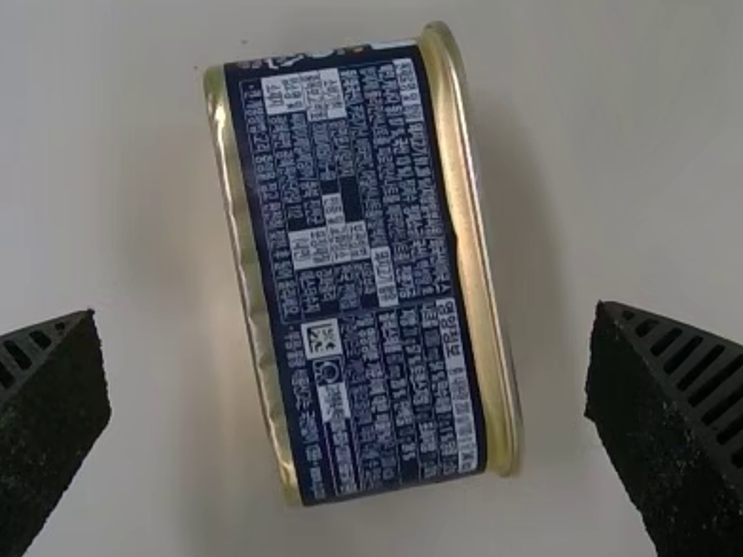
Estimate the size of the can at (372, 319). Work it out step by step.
Physical size ≈ 8.7 cm
Endpoints: (329, 52), (400, 485)
Size in the image = √((400 - 329)² + (485 - 52)²) = 439 px
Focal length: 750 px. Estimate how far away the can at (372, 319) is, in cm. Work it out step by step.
Depth = focal length × physical size / size in the image = 750 × 8.7 / 439 = 14.9 cm
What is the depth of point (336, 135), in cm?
14.3
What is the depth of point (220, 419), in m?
0.20
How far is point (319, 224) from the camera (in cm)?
14.3
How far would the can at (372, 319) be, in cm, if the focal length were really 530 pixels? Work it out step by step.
Depth = focal length × physical size / size in the image = 530 × 8.7 / 439 = 10.5 cm
